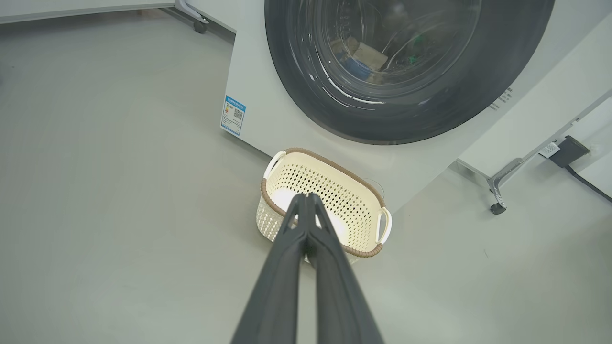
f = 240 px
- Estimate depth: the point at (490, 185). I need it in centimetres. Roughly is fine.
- 114 centimetres from the camera.
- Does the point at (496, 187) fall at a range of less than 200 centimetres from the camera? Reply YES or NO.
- YES
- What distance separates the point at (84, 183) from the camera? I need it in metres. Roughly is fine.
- The point at (84, 183) sits about 0.47 metres away.
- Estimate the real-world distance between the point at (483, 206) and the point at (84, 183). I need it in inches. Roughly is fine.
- I'd say 56 inches.
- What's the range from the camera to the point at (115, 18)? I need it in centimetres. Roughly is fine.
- 100 centimetres.
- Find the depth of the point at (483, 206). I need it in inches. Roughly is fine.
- The point at (483, 206) sits about 43 inches away.
